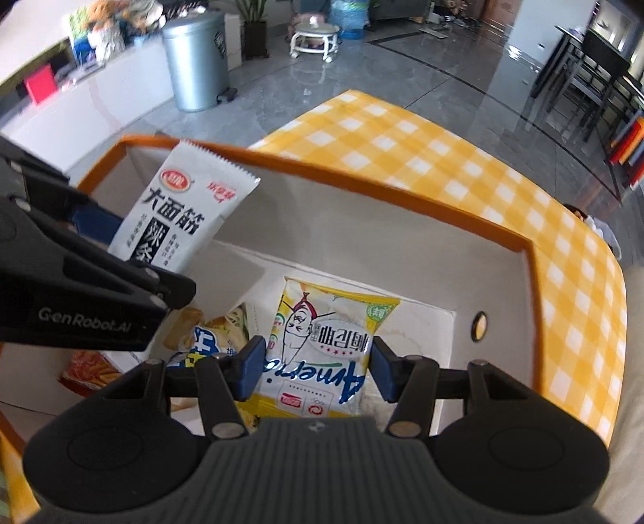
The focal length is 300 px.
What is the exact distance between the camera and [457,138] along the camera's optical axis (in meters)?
0.374

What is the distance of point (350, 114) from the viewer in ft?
1.227

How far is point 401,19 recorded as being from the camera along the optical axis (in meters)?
2.182

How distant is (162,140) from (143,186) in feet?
0.214

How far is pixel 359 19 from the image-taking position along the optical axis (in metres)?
1.474

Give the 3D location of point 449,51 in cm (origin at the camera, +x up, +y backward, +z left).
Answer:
(181.9, -181.6, -108.6)

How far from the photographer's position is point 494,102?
4.614 feet

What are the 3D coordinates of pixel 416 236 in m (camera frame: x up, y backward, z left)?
(0.021, -0.170, -0.058)

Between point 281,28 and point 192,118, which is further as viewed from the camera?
point 281,28

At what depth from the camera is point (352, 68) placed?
133.0 cm

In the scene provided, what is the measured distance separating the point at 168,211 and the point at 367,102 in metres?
0.371

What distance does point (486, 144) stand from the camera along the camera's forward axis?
1115mm

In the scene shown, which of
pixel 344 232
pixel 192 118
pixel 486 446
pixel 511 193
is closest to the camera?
pixel 486 446

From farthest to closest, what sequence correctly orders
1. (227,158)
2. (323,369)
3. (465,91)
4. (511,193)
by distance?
(465,91)
(511,193)
(227,158)
(323,369)

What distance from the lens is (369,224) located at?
17.5 cm

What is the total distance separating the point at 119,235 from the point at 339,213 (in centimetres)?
12.6

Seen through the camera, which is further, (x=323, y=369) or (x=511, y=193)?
(x=511, y=193)

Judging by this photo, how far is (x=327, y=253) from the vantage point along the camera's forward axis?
21.2 centimetres

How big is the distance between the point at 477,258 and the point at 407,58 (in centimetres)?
199.8

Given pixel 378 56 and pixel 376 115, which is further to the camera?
pixel 378 56

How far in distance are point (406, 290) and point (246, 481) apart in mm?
198

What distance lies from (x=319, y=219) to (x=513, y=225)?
10.30 inches

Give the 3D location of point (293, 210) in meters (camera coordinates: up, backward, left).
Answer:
(0.039, -0.185, 0.015)
